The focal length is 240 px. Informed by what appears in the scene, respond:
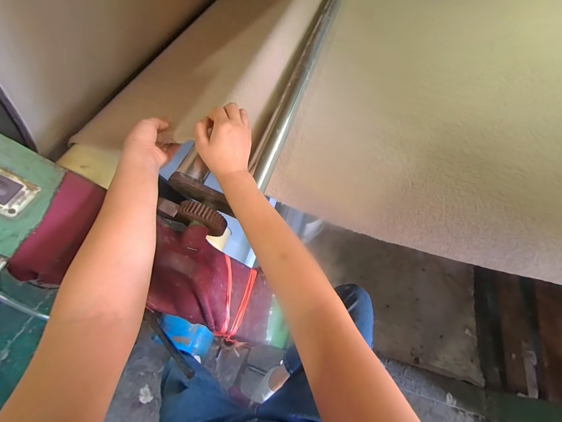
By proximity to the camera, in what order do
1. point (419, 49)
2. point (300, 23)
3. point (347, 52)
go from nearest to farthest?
point (300, 23)
point (347, 52)
point (419, 49)

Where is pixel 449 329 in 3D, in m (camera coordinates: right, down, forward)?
(1.037, 0.732, 1.456)

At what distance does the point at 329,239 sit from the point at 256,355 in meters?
0.839

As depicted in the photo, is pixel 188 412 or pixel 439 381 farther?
pixel 439 381

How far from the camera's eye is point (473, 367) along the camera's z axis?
4.397 ft

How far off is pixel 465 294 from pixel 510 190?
52.34 inches

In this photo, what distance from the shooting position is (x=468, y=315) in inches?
58.45

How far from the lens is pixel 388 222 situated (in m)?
0.541

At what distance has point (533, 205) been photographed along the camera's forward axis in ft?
1.754

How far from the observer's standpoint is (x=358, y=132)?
619 mm

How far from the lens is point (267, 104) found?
21.12 inches

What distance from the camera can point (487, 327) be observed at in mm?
1384

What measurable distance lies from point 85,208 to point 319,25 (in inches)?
30.75

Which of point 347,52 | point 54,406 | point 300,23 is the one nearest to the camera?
point 54,406

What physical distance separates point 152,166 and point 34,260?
18.0cm

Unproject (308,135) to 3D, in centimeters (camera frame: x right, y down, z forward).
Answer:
(6.7, -18.5, 57.8)

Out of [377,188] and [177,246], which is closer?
[177,246]

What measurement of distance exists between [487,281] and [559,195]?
122.4 cm

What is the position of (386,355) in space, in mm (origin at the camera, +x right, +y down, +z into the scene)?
(606, 825, 1350)

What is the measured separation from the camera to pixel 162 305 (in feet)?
1.175

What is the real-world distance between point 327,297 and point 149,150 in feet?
1.117

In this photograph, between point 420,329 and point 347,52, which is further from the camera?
point 420,329

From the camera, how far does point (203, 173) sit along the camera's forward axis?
1.330 feet
